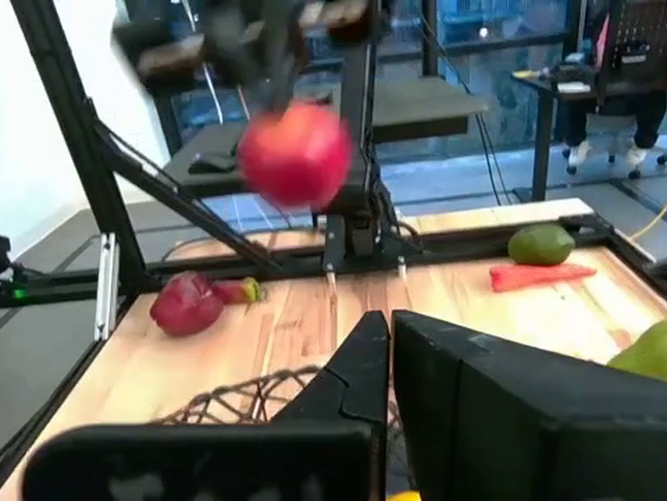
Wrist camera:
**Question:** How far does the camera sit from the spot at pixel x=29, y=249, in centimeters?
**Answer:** 308.1 cm.

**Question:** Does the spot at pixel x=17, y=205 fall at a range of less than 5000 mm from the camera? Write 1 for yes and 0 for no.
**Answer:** 1

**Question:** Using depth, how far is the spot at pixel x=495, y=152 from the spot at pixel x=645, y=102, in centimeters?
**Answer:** 118.5 cm.

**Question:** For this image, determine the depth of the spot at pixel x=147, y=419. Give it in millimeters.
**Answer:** 469 mm.

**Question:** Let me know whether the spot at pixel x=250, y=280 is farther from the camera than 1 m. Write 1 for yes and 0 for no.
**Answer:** 0

